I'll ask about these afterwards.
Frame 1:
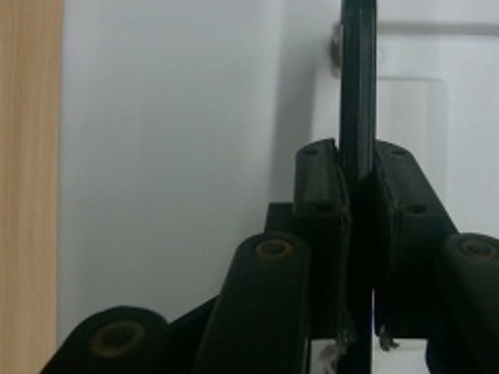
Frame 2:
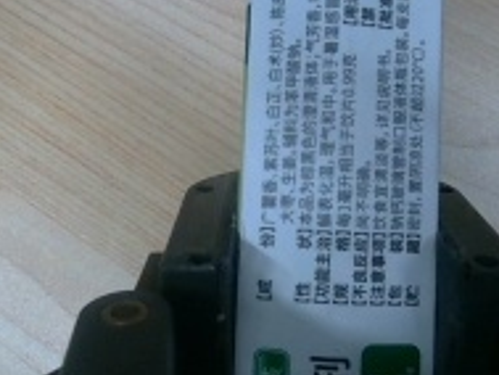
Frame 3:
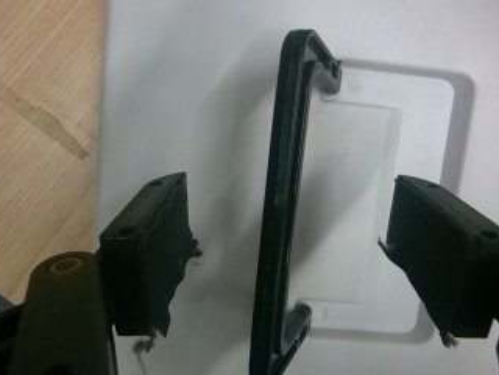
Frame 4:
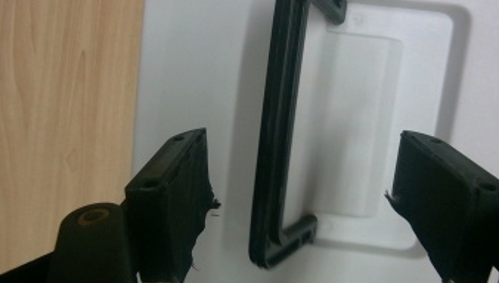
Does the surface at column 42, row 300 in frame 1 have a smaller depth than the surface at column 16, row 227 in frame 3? No
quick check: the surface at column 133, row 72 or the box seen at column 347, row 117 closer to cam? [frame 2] The box seen at column 347, row 117
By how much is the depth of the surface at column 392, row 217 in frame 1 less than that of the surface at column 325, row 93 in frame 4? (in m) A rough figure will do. 0.06 m
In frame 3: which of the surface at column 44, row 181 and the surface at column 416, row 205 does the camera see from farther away The surface at column 44, row 181
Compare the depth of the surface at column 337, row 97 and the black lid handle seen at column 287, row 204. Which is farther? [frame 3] The surface at column 337, row 97
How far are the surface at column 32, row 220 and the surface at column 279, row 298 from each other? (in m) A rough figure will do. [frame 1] 0.28 m
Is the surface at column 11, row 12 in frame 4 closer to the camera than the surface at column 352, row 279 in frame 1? No
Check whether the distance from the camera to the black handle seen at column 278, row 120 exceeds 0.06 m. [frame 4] Yes
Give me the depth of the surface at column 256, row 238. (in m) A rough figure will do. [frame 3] 0.14 m
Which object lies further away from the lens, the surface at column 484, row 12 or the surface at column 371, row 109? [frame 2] The surface at column 484, row 12
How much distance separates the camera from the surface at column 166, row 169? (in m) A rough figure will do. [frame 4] 0.08 m
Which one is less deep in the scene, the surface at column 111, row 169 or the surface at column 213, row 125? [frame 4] The surface at column 213, row 125
